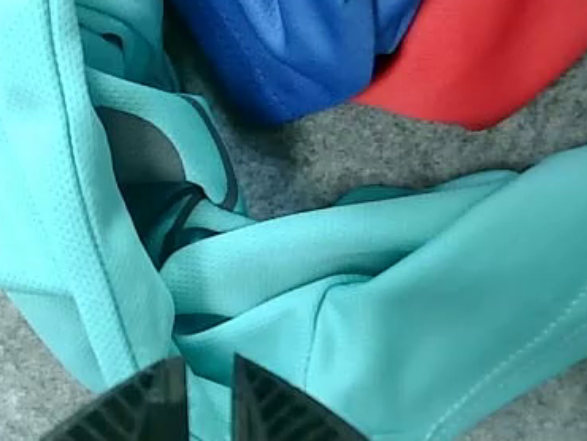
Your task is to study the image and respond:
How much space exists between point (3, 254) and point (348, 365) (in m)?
0.087

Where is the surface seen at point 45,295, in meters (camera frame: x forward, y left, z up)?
(0.172, 0.061, -0.019)

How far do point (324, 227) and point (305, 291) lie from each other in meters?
0.017

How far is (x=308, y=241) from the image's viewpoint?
18.1 cm

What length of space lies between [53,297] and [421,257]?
0.090 meters

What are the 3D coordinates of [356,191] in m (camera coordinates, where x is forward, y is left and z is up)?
(0.214, -0.018, 0.009)

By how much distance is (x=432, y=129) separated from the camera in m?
0.212

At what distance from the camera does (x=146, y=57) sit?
0.191 m

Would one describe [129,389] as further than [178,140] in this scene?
No

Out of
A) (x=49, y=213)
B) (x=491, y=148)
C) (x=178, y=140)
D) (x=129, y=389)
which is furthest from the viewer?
(x=491, y=148)

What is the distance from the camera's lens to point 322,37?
0.159 metres

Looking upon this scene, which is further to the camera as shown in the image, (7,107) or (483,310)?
(483,310)

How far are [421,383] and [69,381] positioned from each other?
11.5 cm

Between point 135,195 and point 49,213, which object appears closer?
point 49,213

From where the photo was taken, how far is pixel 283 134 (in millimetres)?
217

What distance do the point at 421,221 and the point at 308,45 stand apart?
5.1 centimetres

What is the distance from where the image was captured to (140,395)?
115mm

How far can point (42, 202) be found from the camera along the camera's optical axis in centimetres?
14.7

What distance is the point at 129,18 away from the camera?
0.574 feet

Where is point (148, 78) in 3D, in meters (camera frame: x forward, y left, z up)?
(0.197, 0.040, 0.039)

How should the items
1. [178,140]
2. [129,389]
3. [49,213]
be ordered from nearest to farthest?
[129,389], [49,213], [178,140]

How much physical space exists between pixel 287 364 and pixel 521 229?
0.213ft

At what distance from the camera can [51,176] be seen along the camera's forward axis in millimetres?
145
